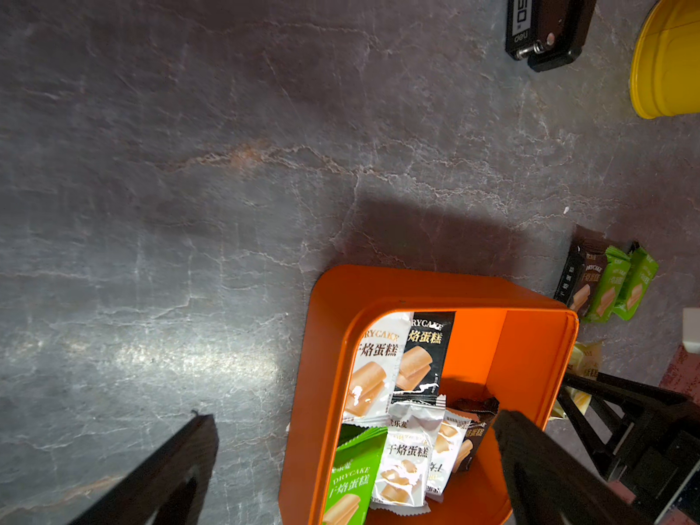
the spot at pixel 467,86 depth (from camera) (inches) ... 7.3
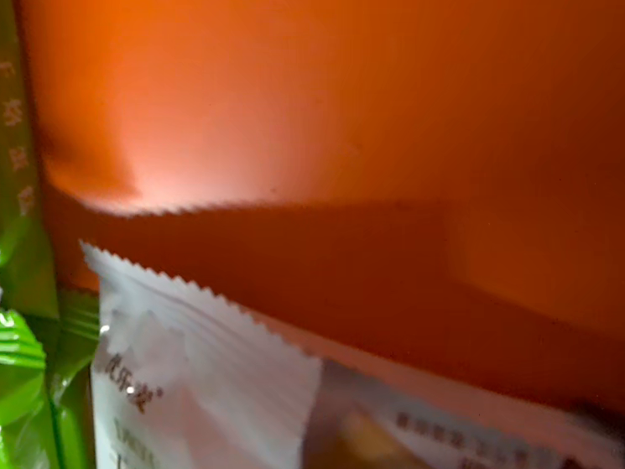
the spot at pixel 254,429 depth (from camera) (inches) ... 3.4
